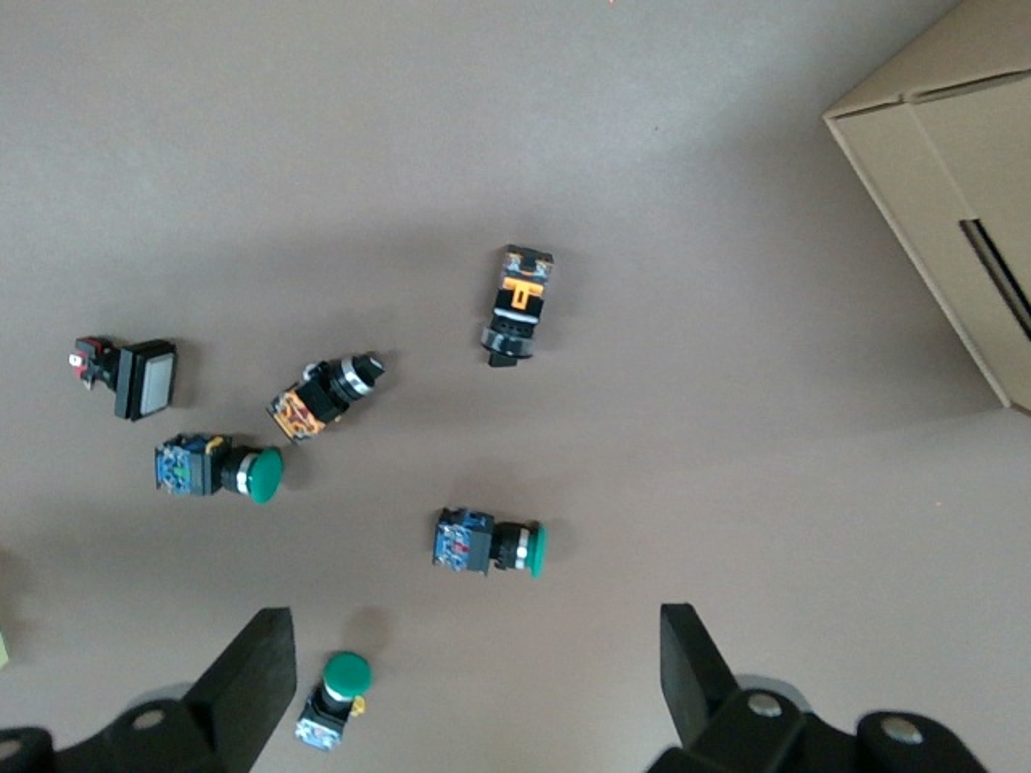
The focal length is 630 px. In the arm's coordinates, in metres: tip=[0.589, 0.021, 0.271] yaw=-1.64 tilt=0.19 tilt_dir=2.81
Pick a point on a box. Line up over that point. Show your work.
Box: pixel (931, 132)
Where the gripper would land: (517, 363)
Offset right in the image ≈ 0.200 m
Offset up in the image ≈ 0.132 m
Image right, in the arm's axes = (cos(yaw), sin(yaw)) = (cos(-1.64), sin(-1.64)) = (-0.069, -0.998)
Image up, in the arm's axes = (-sin(yaw), cos(yaw)) = (0.998, -0.069)
Move = offset right × image right + offset up × image up = 0.200 × (-0.069, -0.998) + 0.132 × (0.998, -0.069) = (0.118, -0.209) m
New position = tip + move = (0.589, 0.021) + (0.118, -0.209) = (0.707, -0.188) m
Length of the move = √(0.118² + (-0.209)²) = 0.240 m
Lined up before the move (within 0.02 m)? 0.240 ≥ 0.02, so no
